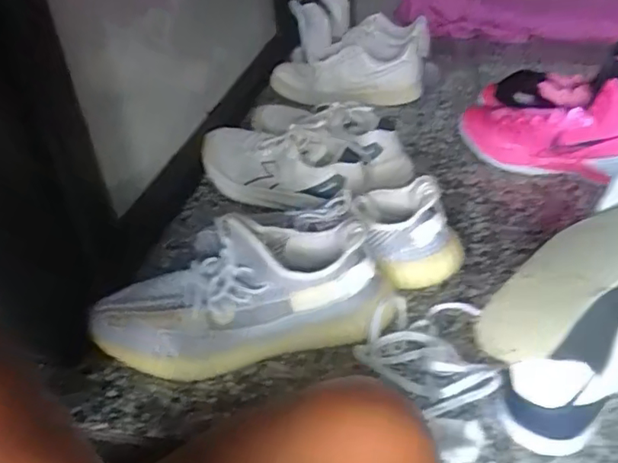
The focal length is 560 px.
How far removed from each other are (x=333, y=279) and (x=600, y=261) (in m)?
0.243

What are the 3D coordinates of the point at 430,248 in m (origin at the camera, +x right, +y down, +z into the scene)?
(0.134, 0.019, 0.605)

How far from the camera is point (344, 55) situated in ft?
3.303

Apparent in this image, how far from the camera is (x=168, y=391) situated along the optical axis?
1.797 ft

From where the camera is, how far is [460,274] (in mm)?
653

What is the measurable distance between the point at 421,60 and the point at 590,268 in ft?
2.072

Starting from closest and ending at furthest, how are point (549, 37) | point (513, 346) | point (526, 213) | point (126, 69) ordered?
1. point (513, 346)
2. point (526, 213)
3. point (126, 69)
4. point (549, 37)

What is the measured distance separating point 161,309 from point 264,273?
0.117m

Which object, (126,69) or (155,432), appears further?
(126,69)

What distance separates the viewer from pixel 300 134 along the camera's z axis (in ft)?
2.454

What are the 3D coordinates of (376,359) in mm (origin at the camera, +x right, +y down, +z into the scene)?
(68, 128, 560)

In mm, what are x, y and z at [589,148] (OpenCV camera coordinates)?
(402, -120, 768)

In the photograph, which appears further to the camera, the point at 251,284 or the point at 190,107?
the point at 190,107

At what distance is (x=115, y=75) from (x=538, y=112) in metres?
0.810

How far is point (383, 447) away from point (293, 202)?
416 millimetres

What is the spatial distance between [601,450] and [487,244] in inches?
11.52

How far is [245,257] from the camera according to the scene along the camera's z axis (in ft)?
1.764

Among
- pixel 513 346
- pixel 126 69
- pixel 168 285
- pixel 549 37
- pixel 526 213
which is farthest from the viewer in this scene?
pixel 549 37

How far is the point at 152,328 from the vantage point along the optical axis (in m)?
0.556

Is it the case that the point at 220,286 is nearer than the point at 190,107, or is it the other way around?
the point at 220,286

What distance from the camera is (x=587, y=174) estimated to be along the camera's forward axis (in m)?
0.789

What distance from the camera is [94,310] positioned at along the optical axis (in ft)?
1.868

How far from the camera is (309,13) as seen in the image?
1.026 meters
